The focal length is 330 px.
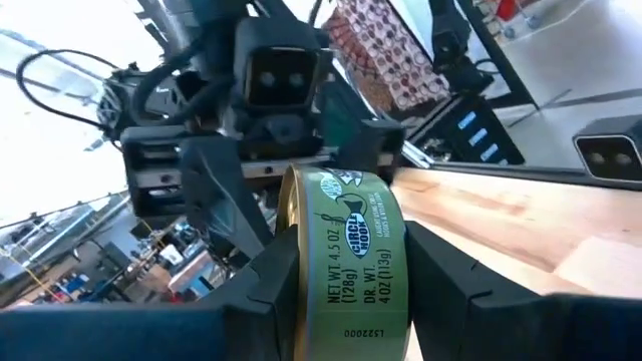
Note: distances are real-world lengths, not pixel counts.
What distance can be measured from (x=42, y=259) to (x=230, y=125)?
5.219m

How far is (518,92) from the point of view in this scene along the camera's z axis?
2695 millimetres

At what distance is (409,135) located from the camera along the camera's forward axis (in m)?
0.696

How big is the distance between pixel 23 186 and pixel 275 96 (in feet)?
15.966

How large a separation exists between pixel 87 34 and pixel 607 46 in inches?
159.70

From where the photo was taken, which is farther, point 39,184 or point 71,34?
point 39,184

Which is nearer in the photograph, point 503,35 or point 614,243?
point 614,243

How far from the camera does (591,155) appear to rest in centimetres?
26.6

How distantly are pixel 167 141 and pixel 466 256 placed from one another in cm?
16.2

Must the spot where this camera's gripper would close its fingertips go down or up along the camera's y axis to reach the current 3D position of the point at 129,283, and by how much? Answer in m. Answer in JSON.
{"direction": "down", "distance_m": 1.292}

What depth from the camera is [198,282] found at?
5.615 ft

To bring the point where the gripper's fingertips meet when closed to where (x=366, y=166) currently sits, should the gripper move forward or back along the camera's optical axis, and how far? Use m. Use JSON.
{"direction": "forward", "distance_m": 0.107}

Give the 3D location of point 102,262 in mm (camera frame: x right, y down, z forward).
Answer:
(-2865, 1025, 4183)

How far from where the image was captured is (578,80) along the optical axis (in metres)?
2.295

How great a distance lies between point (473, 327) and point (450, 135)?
0.685 m

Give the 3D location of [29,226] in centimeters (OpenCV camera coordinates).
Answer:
(-359.3, 52.3, 393.2)

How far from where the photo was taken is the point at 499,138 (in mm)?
697

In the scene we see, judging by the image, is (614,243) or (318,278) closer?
(318,278)

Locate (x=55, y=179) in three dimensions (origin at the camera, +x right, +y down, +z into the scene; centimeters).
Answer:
(-324.0, -4.2, 389.0)

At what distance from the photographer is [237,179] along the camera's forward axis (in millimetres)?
167

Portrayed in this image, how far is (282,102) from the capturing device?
8.58 inches

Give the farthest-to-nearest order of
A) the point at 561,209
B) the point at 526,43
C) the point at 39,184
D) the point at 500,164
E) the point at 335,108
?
1. the point at 39,184
2. the point at 526,43
3. the point at 335,108
4. the point at 500,164
5. the point at 561,209

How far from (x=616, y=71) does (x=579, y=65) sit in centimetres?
27.8

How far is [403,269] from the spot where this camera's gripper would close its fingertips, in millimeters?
25

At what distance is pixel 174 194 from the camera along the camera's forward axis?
0.204 metres

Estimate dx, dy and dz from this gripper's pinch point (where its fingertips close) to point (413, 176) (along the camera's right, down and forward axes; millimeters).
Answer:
(153, -31, 475)

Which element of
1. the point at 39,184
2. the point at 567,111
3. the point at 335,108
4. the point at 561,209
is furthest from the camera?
the point at 39,184
